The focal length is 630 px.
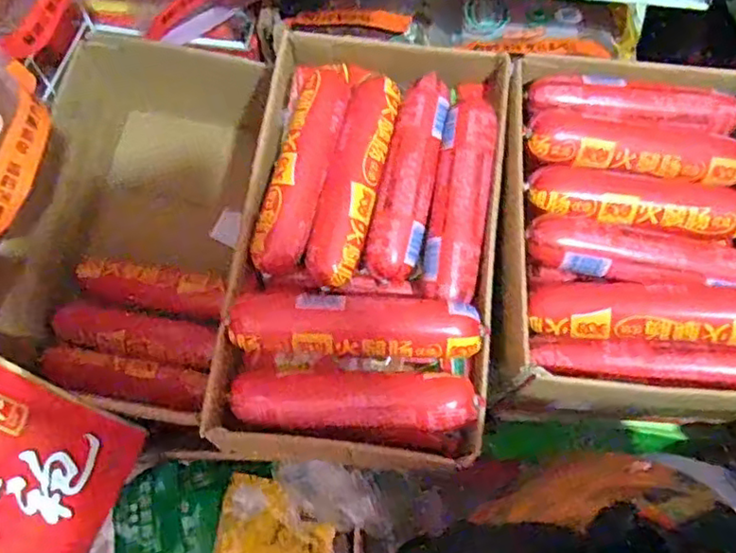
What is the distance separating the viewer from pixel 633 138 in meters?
0.510

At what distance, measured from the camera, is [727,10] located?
0.659m

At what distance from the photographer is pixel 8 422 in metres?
0.470

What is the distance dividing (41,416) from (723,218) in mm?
550

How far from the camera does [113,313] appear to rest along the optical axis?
624 mm

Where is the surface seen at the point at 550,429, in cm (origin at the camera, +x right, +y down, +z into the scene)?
(17.9, 15.0, 62.1)

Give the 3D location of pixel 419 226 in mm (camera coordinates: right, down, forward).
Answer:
(42, -40, 514)

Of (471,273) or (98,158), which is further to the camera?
(98,158)

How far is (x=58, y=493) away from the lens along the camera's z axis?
499mm

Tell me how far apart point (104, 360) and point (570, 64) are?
0.497m

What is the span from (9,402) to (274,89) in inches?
12.73

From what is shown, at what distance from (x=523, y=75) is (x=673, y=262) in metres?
0.192

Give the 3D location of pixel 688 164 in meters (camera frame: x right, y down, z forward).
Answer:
(0.258, -0.090, 0.511)

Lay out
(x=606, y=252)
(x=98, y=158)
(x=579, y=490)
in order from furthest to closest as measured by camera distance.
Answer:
(x=98, y=158)
(x=606, y=252)
(x=579, y=490)

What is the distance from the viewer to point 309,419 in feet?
1.528

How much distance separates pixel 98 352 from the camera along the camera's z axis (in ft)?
1.998

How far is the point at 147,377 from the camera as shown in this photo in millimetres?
608

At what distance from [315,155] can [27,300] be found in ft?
0.989

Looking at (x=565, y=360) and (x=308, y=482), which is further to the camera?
(x=308, y=482)

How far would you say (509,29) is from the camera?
64.1 cm

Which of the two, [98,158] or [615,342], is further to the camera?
[98,158]

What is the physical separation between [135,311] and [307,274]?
0.223 m

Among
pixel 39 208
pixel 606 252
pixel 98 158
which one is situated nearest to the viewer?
pixel 606 252
